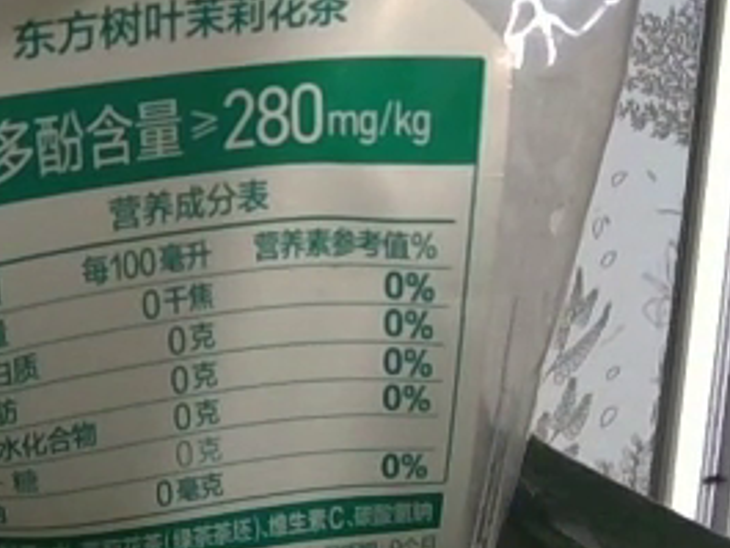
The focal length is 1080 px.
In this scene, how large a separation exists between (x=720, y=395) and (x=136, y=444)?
11.69 inches

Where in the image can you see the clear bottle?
(202, 133)

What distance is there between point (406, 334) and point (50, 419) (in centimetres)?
2.6

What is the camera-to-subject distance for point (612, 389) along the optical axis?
1.141 feet

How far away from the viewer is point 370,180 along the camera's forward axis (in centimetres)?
7.3

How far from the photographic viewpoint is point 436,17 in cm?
7.0

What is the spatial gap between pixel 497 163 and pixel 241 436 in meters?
0.027

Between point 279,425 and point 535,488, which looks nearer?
point 279,425

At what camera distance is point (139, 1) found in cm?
6.4

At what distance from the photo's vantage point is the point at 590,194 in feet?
1.150

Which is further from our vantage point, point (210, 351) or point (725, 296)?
point (725, 296)

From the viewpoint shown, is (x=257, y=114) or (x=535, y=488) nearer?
(x=257, y=114)

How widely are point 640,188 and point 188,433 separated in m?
0.287

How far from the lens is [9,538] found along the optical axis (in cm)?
8.1

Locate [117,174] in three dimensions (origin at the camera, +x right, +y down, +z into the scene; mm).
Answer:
(-16, -6, 68)

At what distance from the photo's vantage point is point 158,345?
74 millimetres

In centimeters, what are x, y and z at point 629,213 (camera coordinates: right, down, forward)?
(8.0, -1.9, 34.7)

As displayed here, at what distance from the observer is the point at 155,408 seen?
0.077 m
